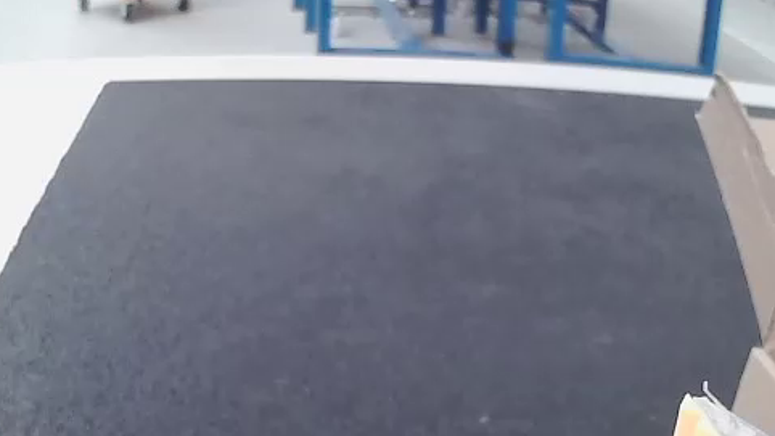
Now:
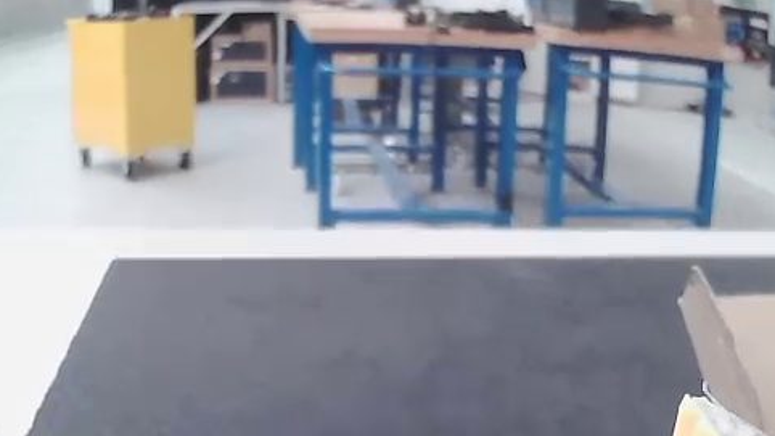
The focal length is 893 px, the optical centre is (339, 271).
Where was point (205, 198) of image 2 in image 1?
[203, 40]
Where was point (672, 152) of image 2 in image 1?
[675, 11]
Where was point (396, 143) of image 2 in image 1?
out of view
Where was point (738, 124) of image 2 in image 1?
out of view
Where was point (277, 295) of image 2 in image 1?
[275, 114]
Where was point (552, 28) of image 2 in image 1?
out of view
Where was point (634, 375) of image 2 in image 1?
[641, 206]
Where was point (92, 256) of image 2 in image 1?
[87, 81]
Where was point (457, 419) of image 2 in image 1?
[459, 236]
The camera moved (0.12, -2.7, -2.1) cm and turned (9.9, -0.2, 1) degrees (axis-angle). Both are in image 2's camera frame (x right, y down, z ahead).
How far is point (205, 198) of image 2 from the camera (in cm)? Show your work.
Same point in image 1: (203, 40)
Lens distortion: too large to triangulate
Depth by eye ≈ 448.6 cm
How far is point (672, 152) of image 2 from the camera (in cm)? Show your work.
Same point in image 1: (675, 11)
Lens distortion: too large to triangulate
Depth by eye ≈ 577.8 cm
